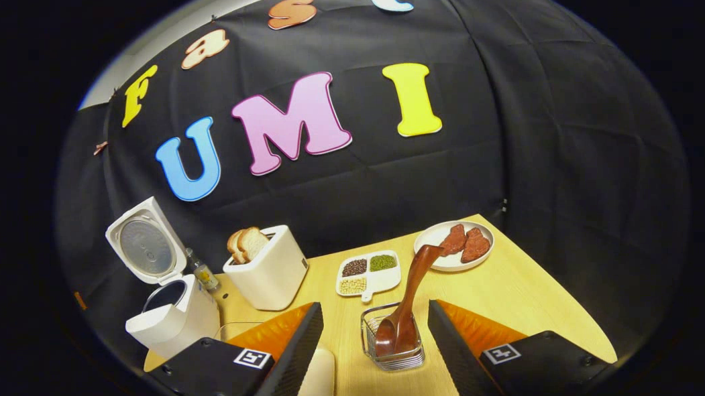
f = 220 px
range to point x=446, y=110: 642 millimeters
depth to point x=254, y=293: 424 millimeters
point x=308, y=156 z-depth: 666 millimeters
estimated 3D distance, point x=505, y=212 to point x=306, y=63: 1044 millimeters
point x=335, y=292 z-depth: 464 millimeters
